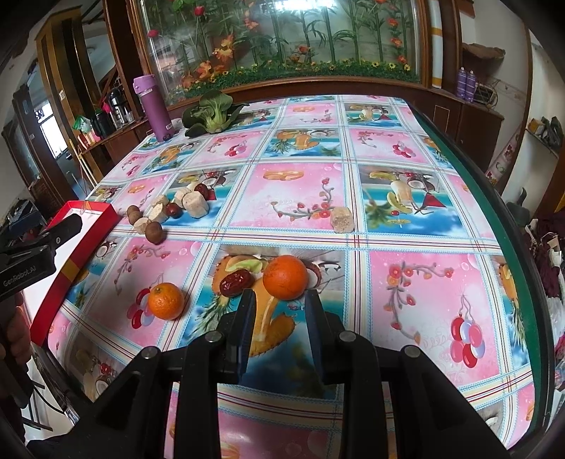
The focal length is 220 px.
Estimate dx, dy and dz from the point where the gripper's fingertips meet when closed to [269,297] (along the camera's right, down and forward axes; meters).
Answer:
(-0.009, 0.010, 0.040)

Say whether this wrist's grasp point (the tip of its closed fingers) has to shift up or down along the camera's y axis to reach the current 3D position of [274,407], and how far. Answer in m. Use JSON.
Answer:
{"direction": "down", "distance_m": 0.072}

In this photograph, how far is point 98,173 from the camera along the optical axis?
5.049 ft

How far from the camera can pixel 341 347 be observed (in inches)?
2.86

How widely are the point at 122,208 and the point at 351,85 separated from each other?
1.251 meters

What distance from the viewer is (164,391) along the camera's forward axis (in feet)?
0.180

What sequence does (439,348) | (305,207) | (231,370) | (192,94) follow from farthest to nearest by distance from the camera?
1. (192,94)
2. (305,207)
3. (439,348)
4. (231,370)

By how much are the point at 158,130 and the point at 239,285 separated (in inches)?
22.89

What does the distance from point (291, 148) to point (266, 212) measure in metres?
0.155

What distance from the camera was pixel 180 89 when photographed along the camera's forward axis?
44.59 inches

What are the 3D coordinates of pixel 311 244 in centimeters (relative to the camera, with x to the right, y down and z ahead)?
(2.9, 0.6, 19.9)

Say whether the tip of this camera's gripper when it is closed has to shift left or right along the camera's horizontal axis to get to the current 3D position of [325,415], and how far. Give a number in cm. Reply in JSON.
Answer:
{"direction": "right", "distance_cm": 2.7}

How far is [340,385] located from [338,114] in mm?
500

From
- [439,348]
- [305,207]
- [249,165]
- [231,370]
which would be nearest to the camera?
[231,370]

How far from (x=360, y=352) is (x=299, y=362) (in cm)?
7.9

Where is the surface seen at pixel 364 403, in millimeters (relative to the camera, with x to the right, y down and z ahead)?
(24, 46, 44)

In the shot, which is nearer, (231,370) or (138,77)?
(231,370)

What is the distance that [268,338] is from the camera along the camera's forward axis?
0.145 metres

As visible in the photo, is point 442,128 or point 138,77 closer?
point 138,77

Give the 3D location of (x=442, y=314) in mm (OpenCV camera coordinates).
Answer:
(130, 61, 129)

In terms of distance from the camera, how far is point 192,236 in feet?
0.757

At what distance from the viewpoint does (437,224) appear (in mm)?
190

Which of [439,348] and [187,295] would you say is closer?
[439,348]

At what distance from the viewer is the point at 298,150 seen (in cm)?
32.6

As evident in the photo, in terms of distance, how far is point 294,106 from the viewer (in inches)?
18.87

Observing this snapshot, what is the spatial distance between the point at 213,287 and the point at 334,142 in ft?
0.965

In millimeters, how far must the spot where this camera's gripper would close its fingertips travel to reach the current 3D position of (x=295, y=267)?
30
